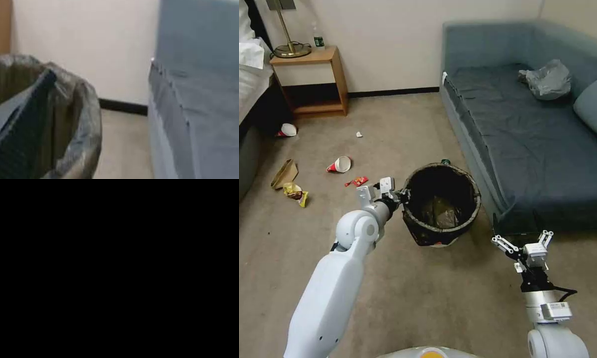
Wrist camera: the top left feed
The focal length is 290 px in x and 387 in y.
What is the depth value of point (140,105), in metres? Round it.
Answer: 1.7 m or so.
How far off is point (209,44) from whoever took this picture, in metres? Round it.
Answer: Looks like 1.5 m.
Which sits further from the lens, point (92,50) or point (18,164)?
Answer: Point (92,50) is deeper.
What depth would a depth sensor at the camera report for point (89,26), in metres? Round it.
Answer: Point (89,26) sits about 1.6 m away.
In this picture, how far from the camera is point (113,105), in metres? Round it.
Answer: Somewhere near 1.7 m.
